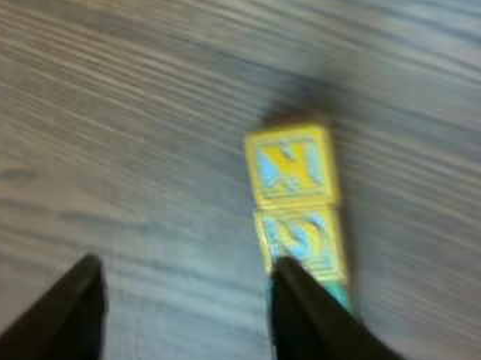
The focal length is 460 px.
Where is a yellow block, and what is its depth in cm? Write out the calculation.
Pixel: (288, 150)
Edge pixels: (250, 173), (333, 161)
Apparent span = √((333 - 250)² + (173 - 161)²) = 84 px
Actual span ≈ 3.1 cm
Depth = focal length × actual span / apparent span = 460 × 3.1 / 84 = 17.0 cm
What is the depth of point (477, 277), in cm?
18.4
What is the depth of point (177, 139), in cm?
21.8
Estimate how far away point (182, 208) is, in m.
0.22
